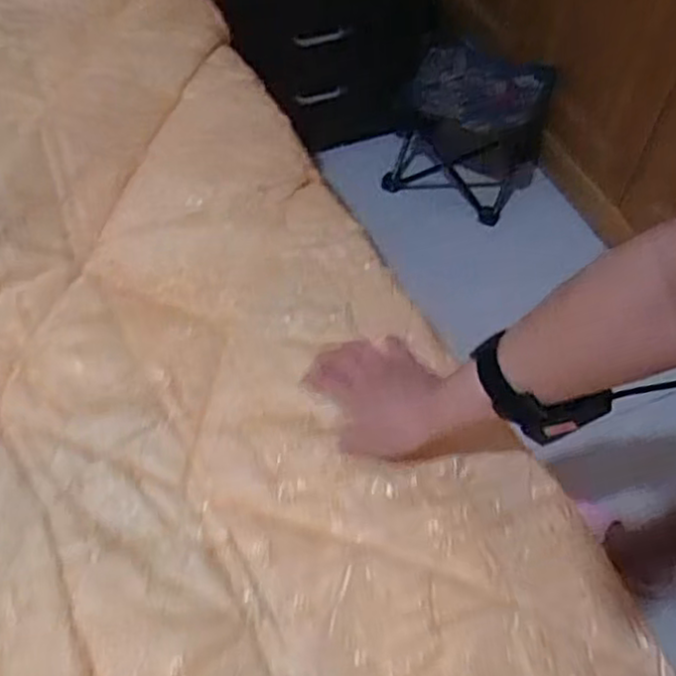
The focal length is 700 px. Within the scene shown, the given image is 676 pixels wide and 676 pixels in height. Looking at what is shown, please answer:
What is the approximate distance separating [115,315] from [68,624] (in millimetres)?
323

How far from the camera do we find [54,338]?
2.375 ft

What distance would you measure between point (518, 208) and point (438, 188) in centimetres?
20.2

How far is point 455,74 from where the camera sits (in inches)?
66.52

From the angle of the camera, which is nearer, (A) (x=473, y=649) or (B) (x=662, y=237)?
(B) (x=662, y=237)

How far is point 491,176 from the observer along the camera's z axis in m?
1.707

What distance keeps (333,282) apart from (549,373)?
0.349 meters

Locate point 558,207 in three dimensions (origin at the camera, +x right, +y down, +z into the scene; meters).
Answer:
(0.526, -0.306, 1.692)

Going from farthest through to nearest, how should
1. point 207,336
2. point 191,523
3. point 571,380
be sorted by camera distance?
point 207,336
point 191,523
point 571,380

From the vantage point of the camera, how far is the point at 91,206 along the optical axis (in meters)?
0.841

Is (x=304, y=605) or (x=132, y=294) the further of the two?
(x=132, y=294)

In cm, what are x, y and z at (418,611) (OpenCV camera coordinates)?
(6.7, 22.7, 56.0)

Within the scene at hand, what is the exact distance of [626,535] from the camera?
1.072 m

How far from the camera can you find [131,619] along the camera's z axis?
55.7 centimetres

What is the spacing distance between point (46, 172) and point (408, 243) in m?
0.981

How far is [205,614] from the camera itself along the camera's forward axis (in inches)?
22.35

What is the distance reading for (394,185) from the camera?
1703mm

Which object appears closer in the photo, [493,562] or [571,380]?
[571,380]

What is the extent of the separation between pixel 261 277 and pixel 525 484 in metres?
0.359

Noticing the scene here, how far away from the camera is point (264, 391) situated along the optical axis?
681mm

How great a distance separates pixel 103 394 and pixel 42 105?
483 mm

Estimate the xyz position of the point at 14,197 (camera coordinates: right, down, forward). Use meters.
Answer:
(-0.361, -0.155, 0.819)

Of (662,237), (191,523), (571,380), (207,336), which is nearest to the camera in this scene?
(662,237)
